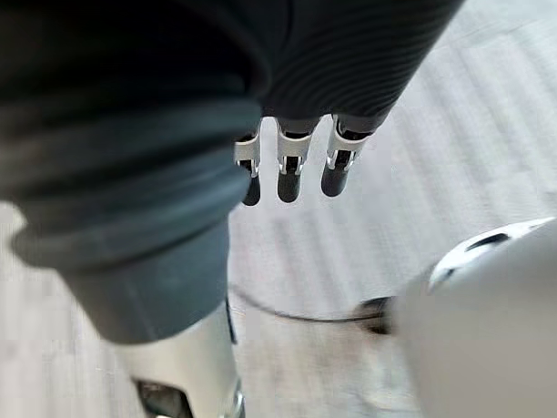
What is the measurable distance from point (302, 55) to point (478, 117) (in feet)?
1.953

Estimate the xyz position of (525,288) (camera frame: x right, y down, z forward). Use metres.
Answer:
(0.145, 0.047, 0.165)

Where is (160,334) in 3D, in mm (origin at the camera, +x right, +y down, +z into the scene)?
(-28, 30, 63)

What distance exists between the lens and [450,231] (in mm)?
501

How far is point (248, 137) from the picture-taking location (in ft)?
0.377

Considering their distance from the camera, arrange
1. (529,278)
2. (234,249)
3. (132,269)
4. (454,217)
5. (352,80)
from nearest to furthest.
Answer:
(132,269), (352,80), (529,278), (454,217), (234,249)

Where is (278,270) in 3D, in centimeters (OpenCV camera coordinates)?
(-0.1, 13.3, 58.6)

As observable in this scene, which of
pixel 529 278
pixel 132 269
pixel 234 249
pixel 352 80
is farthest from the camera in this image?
pixel 234 249

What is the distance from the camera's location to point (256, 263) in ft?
1.986

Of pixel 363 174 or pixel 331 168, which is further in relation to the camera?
pixel 363 174

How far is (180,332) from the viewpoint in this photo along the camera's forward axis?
0.066 meters

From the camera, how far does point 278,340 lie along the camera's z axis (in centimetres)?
55.8

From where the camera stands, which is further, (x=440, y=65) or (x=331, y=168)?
(x=440, y=65)

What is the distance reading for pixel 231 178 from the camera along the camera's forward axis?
0.063m

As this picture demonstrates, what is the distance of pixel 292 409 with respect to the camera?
52.5cm

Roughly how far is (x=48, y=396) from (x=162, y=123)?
1.128m

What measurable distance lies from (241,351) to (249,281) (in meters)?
0.147

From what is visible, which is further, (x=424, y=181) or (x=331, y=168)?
(x=424, y=181)

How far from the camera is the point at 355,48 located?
0.066 metres

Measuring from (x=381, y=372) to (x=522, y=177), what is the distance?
1.365ft

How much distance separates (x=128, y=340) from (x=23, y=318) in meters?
1.178

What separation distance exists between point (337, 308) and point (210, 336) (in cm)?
50.6

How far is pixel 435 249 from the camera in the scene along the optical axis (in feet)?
1.650
